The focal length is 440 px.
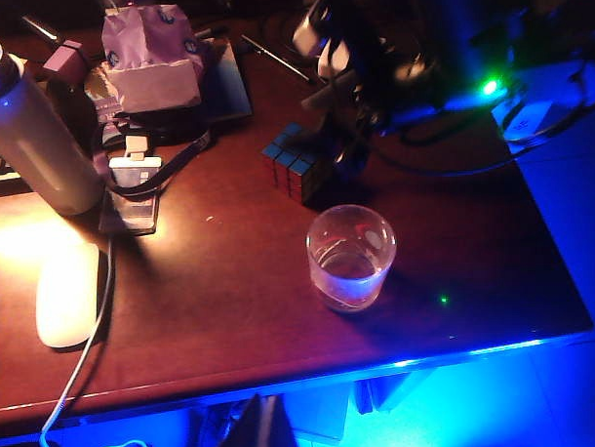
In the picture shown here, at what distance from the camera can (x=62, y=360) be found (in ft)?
1.445

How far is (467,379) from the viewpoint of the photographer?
117.3cm

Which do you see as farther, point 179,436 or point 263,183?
point 179,436

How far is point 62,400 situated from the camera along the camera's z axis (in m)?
0.417

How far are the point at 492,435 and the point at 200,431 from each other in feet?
2.367

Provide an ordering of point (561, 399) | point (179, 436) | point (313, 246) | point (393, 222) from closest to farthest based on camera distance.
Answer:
point (313, 246) < point (393, 222) < point (179, 436) < point (561, 399)

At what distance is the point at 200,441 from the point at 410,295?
0.803 metres

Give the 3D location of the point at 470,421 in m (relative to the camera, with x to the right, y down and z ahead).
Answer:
(0.442, 0.505, 1.123)

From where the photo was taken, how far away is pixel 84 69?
627mm

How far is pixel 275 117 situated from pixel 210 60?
0.132m

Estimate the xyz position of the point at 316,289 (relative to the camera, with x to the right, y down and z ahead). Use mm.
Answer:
(19, 66, 440)

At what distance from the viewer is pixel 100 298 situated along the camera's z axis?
463 millimetres

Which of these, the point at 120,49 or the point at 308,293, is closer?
the point at 308,293

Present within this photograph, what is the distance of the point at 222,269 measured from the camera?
1.591ft

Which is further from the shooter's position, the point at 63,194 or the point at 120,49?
the point at 120,49

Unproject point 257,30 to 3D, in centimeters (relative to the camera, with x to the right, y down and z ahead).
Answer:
(-6.2, -29.4, 68.2)

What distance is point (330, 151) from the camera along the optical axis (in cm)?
39.4

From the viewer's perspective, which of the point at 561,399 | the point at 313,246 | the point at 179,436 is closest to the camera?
the point at 313,246

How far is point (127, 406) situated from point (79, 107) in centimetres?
37.5

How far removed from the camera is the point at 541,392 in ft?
3.783

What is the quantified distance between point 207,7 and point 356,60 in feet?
1.397

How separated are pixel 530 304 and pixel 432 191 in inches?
6.34

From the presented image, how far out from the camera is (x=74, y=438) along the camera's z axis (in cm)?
106.3
